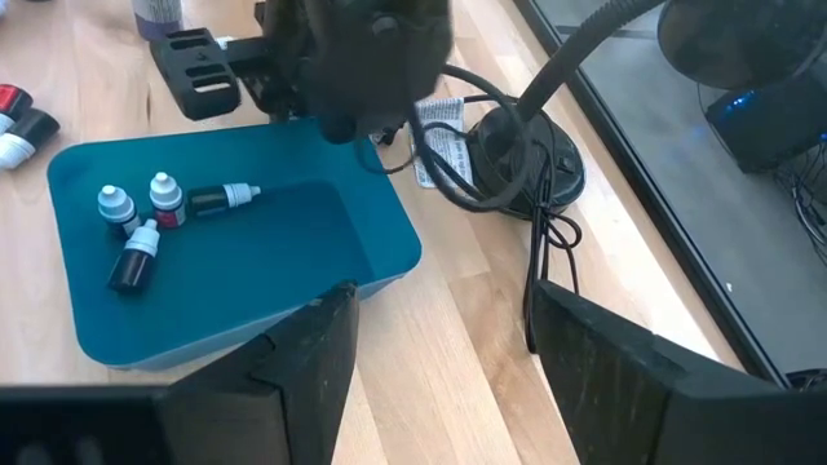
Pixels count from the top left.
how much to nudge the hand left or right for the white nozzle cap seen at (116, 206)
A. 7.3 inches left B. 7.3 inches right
A.
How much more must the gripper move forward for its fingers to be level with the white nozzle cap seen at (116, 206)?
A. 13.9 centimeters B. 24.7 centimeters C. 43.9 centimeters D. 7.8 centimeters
A.
